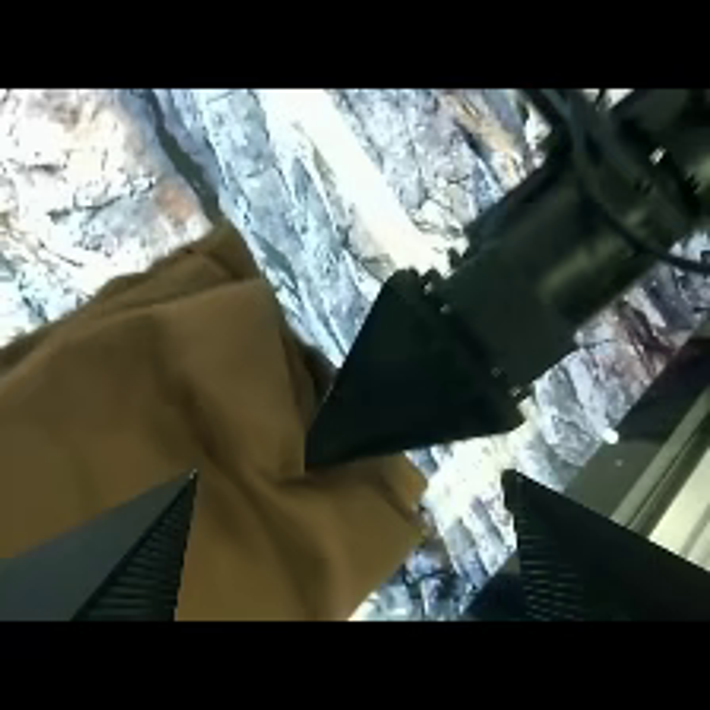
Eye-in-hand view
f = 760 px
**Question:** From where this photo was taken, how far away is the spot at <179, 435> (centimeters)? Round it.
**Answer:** It's about 30 centimeters away.

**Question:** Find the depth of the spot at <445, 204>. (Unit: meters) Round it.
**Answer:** I'd say 0.43 meters.

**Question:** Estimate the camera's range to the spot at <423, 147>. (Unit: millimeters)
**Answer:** Estimated at 434 millimeters.

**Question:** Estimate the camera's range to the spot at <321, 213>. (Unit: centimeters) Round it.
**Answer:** The spot at <321, 213> sits about 39 centimeters away.

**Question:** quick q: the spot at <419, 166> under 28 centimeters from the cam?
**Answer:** no

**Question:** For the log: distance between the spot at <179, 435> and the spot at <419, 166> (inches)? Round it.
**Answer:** Just about 9 inches.

